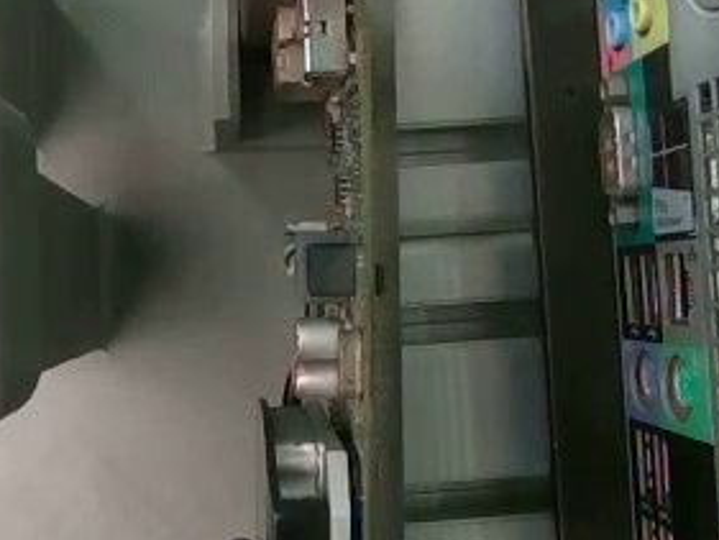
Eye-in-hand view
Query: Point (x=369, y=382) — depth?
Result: 5.7 inches.
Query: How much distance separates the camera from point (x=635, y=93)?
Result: 7.8 inches.
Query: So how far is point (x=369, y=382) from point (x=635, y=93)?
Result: 3.5 inches.
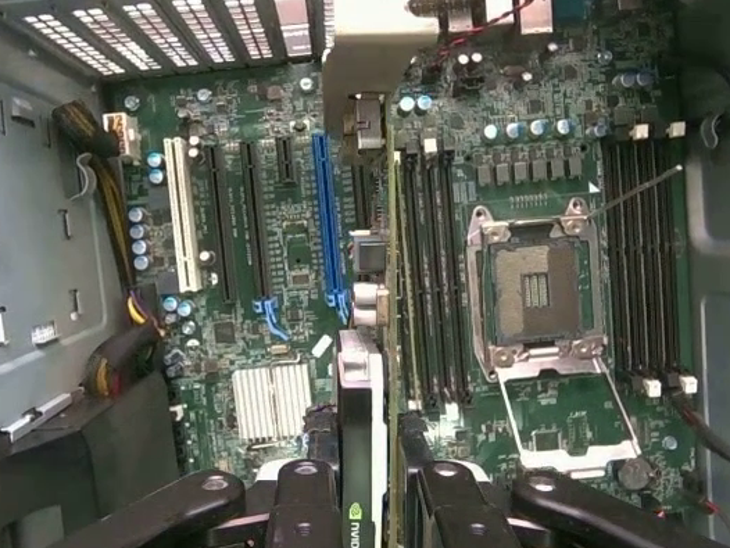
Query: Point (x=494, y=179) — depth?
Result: 12.5 inches.
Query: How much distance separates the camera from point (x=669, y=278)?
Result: 12.8 inches.
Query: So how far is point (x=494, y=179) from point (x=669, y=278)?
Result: 4.6 inches.
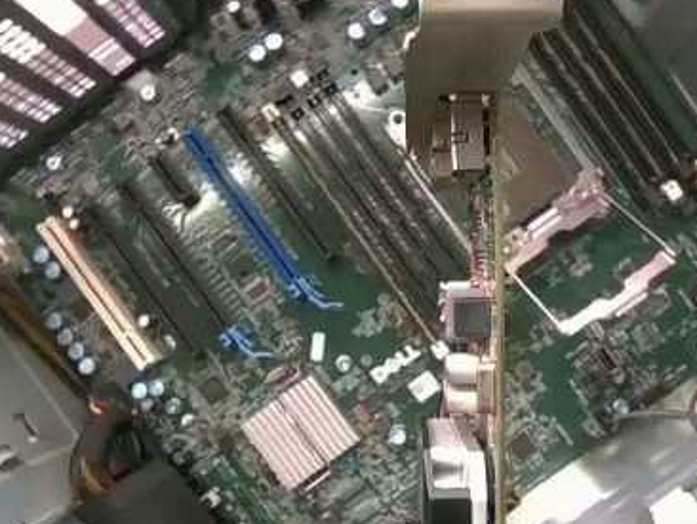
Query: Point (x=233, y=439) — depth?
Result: 14.9 inches.
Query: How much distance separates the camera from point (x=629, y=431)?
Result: 14.5 inches.
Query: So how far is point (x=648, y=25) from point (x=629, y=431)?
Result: 7.9 inches.
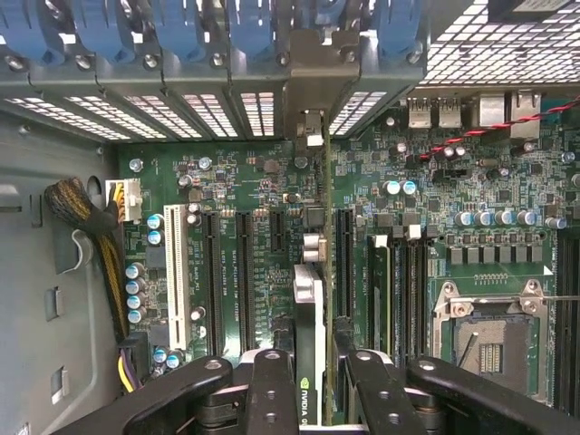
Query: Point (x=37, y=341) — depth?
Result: 5.9 inches.
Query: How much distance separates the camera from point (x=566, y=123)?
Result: 8.8 inches.
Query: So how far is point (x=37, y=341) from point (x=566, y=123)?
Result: 12.4 inches.
